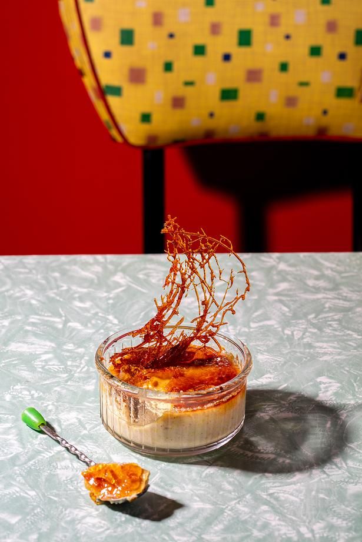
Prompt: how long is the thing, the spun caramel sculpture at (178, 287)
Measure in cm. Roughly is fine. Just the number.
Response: 10

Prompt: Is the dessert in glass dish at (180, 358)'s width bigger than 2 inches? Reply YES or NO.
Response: YES

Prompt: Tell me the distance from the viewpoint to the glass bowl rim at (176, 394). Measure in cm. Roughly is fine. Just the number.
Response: 63

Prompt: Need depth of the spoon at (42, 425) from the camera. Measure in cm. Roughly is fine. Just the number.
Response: 67

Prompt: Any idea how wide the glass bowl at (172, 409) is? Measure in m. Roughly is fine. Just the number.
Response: 0.09

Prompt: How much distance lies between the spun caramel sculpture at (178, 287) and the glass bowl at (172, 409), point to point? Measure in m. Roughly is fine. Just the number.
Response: 0.10

